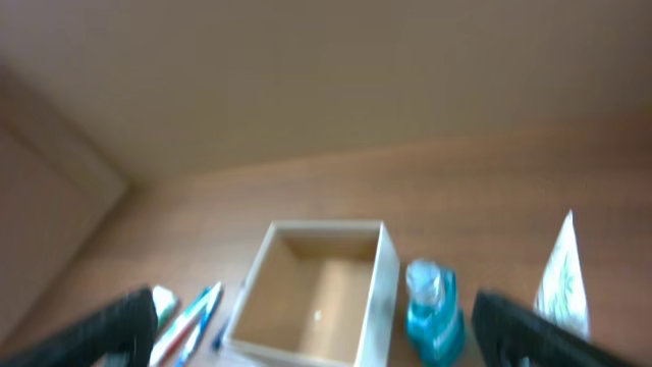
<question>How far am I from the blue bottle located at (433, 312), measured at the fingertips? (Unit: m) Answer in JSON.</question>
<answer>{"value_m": 0.276}</answer>
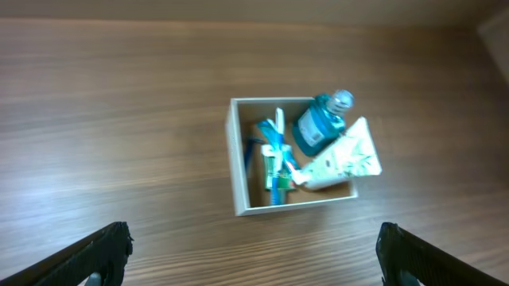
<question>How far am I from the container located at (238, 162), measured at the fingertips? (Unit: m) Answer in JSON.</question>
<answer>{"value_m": 0.305}</answer>
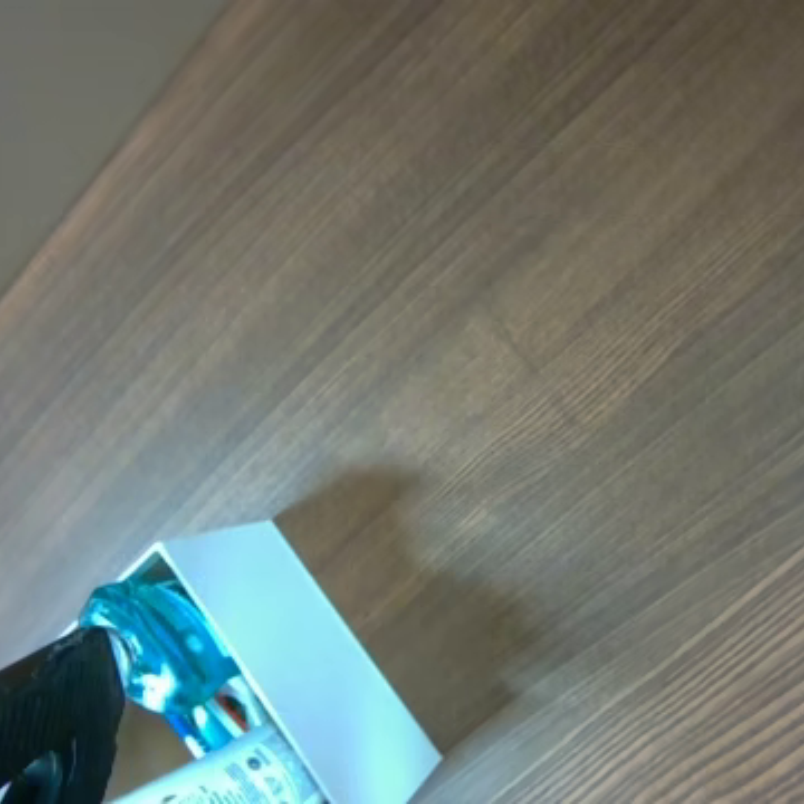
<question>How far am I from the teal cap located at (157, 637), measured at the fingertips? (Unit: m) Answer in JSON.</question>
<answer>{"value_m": 0.307}</answer>
